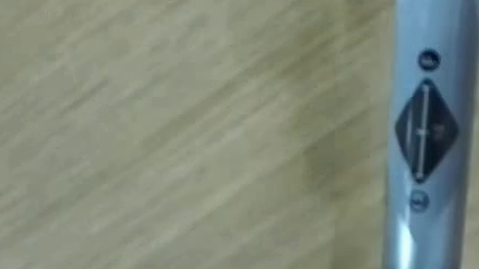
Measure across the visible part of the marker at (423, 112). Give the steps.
True span ≈ 1.5 cm
Endpoints: (390, 110), (474, 117)
Apparent span = √((474 - 390)² + (117 - 110)²) = 84 px
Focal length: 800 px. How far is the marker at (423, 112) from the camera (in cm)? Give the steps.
Distance = focal length · true span / apparent span = 800 · 1.5 / 84 = 14.3 cm
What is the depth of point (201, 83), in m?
0.193
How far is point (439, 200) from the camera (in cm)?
14.9
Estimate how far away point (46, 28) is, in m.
0.187
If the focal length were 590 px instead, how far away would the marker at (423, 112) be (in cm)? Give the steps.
Distance = focal length · true span / apparent span = 590 · 1.5 / 84 = 10.5 cm
